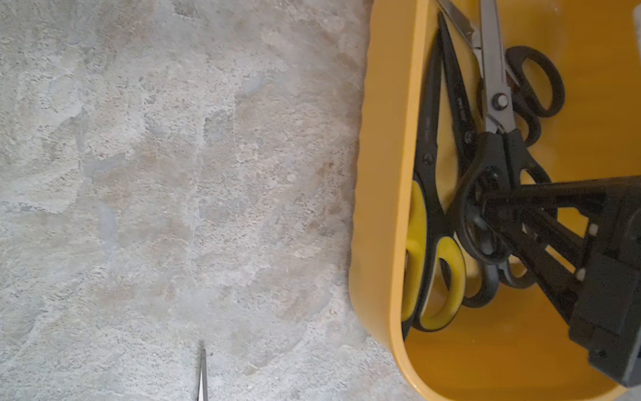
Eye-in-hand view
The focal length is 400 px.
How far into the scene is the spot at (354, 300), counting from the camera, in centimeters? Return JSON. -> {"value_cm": 24.9}
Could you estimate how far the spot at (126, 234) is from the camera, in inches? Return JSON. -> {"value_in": 8.1}
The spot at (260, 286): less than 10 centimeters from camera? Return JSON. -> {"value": false}
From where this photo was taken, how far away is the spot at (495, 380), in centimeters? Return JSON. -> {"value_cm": 24.8}
